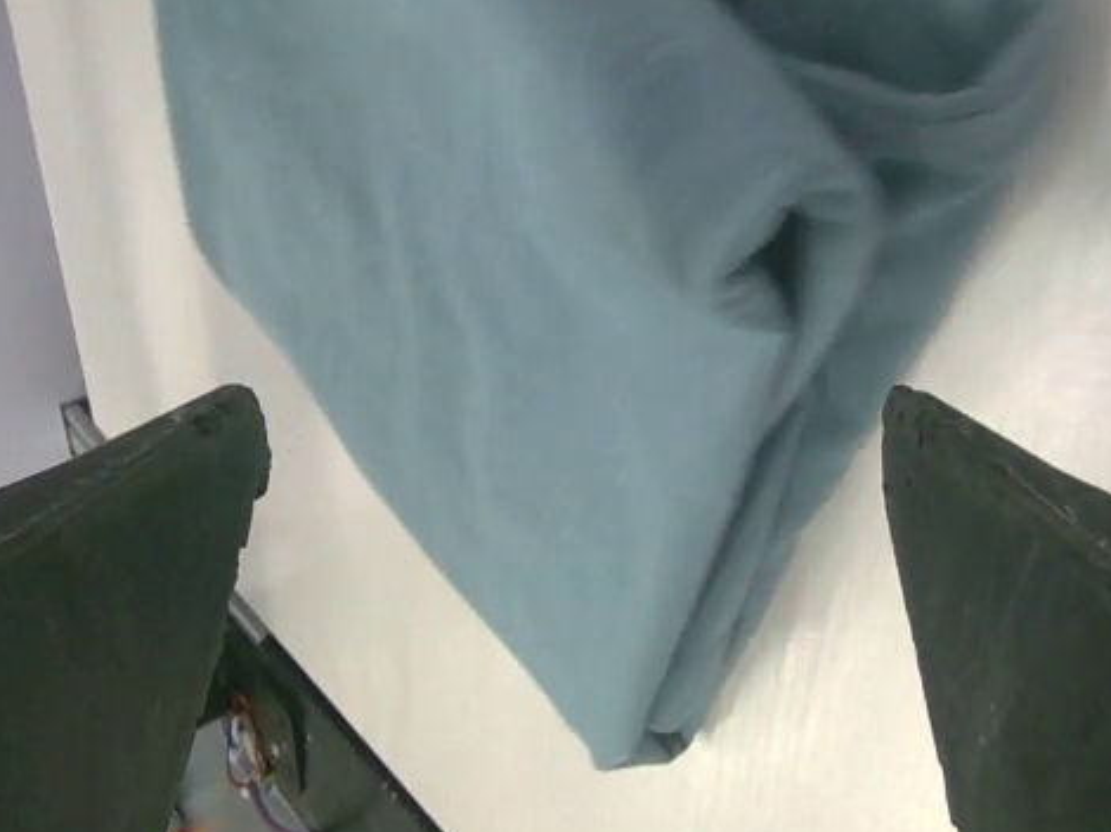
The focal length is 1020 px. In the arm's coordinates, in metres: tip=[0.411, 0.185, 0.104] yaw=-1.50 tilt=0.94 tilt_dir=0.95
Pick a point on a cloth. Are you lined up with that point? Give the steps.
Cloth: at (608, 31)
Where the gripper would land if it went straight down: (773, 327)
Gap right in the image ≈ -0.037 m
Gap up in the image ≈ 0.050 m
Image right, in the arm's axes = (cos(yaw), sin(yaw)) = (cos(-1.50), sin(-1.50)) = (0.071, -0.997)
Image up, in the arm's axes = (-sin(yaw), cos(yaw)) = (0.997, 0.071)
Move = gap right × image right + gap up × image up = -0.037 × (0.071, -0.997) + 0.050 × (0.997, 0.071) = (0.047, 0.040) m
New position = tip + move = (0.411, 0.185) + (0.047, 0.040) = (0.458, 0.225) m
Length of the move = √(0.047² + 0.040²) = 0.062 m
Lined up (within 0.02 m)? 0.062 ≥ 0.02, so no
